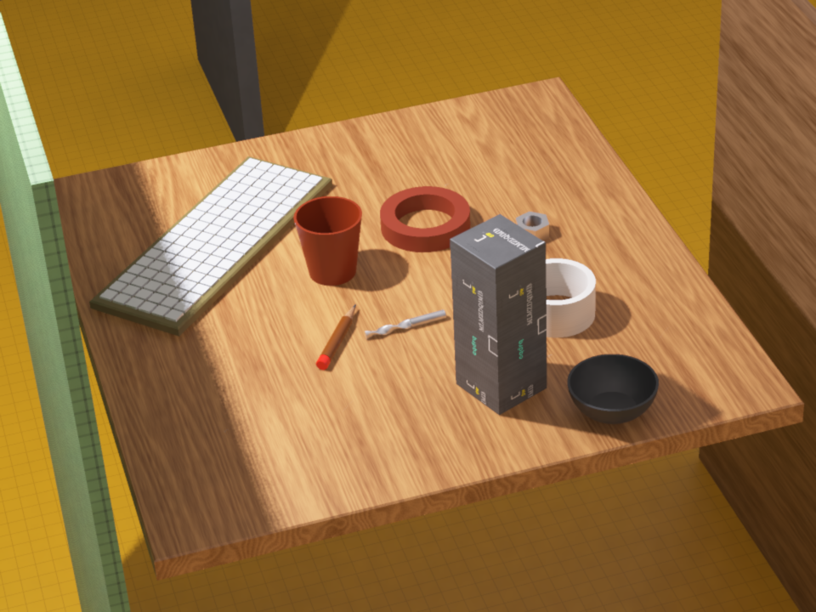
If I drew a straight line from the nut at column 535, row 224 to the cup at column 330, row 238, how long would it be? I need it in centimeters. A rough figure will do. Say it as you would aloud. twenty-eight centimetres
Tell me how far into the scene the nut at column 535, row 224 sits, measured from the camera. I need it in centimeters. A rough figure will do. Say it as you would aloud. two hundred fifty-seven centimetres
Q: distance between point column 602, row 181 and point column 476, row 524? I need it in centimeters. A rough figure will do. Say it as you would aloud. eighty-four centimetres
